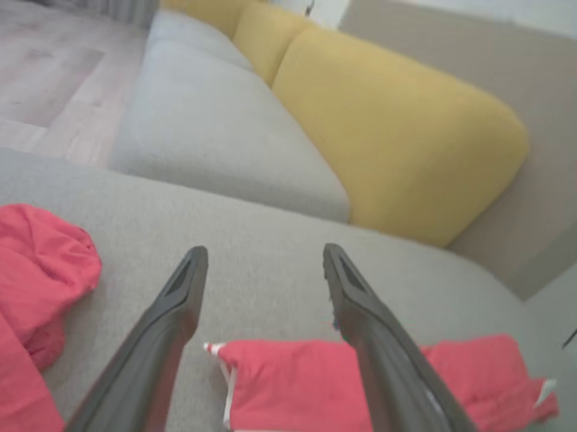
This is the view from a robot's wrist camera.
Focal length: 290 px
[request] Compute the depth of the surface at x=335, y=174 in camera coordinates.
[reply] 36 in
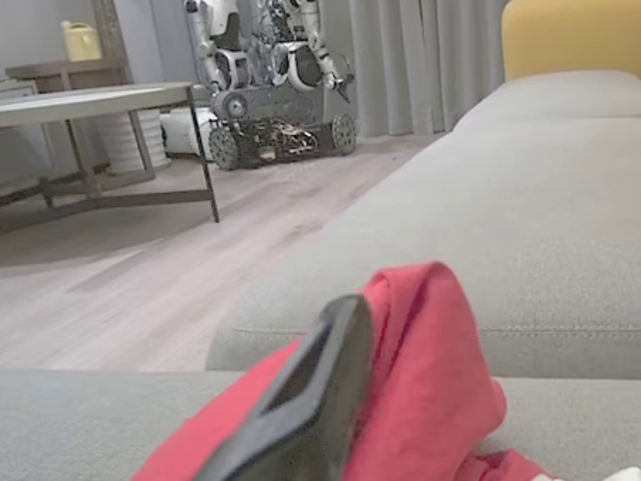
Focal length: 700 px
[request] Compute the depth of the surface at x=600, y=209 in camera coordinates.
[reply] 31 in
